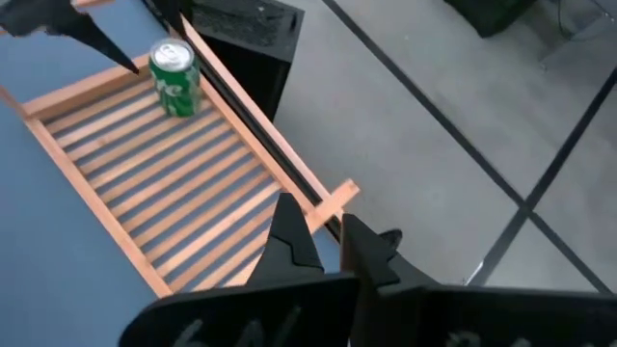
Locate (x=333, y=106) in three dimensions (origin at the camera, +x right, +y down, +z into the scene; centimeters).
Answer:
(10.6, -35.9, 163.7)

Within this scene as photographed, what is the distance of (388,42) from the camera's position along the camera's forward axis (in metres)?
1.927

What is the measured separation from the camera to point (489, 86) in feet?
6.655

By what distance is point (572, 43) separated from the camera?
232.2 centimetres

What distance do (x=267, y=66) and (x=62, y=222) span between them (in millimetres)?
721

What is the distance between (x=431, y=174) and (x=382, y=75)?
0.638 metres

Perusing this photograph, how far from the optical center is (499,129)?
190.7cm

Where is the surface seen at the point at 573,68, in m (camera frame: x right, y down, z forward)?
(1.981, -0.812, 2.367)

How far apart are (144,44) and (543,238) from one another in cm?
200.7

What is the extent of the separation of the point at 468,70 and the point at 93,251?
221.4 cm

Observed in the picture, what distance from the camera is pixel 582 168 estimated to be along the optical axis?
6.505 ft

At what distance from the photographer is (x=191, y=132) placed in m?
0.510

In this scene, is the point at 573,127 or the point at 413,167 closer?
the point at 413,167

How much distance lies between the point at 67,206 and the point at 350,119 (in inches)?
53.66

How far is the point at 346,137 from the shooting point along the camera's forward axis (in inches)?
62.57

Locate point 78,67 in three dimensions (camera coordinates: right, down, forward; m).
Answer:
(-0.379, -0.174, 0.502)

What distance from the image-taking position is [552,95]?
2172 mm

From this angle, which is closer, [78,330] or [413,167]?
[78,330]

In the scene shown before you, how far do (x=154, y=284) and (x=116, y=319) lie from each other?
0.062m

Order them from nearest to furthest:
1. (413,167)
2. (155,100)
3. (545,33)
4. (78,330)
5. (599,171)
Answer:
(78,330) → (155,100) → (413,167) → (599,171) → (545,33)

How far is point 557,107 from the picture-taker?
2144 millimetres

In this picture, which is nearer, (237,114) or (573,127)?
(237,114)

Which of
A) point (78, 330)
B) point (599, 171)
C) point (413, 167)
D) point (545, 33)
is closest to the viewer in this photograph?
point (78, 330)
